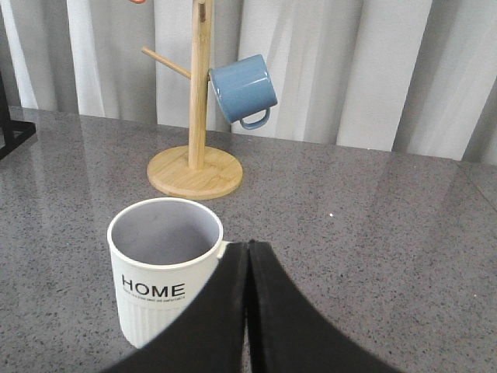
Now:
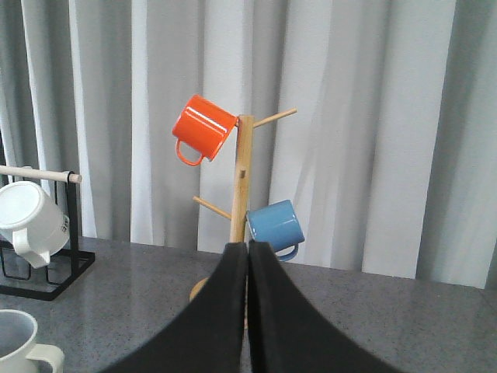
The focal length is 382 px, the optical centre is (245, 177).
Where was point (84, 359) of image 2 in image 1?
[22, 230]
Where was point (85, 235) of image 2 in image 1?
[24, 105]
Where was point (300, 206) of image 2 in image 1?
[274, 70]
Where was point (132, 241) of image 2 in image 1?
[80, 113]
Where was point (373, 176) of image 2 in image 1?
[359, 32]
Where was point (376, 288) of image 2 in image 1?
[350, 160]
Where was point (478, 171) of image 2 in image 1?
[478, 25]
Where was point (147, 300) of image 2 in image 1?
[97, 172]
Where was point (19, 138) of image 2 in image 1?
out of view
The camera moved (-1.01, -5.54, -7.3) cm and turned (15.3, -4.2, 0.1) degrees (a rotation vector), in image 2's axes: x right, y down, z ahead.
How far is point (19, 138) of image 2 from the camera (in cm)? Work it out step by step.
Same point in image 1: out of view, so can't triangulate
Estimated depth ≈ 78.3 cm
